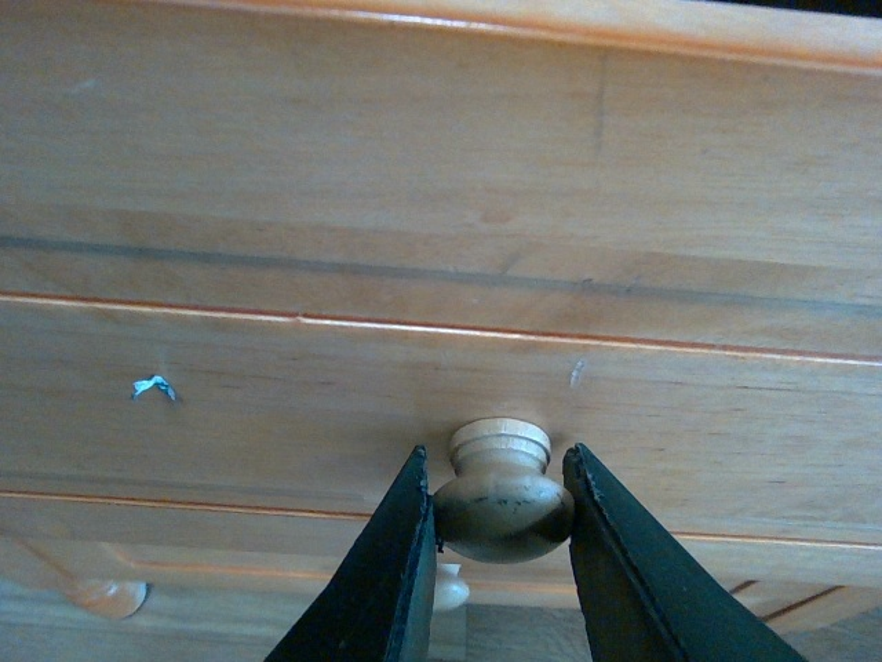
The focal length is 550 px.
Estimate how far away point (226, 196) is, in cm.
6.4
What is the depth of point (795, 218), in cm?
6.4
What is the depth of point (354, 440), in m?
0.103
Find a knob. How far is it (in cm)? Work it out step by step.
Location: (503, 493)
Edges: (494, 418), (510, 563)
Size in the image = sqrt((510 - 494)**2 + (563 - 418)**2) = 146 px
Physical size ~ 2.4 cm
Distance from the camera = focal length * physical size / size in the image = 550 * 2.4 / 146 = 9.0 cm
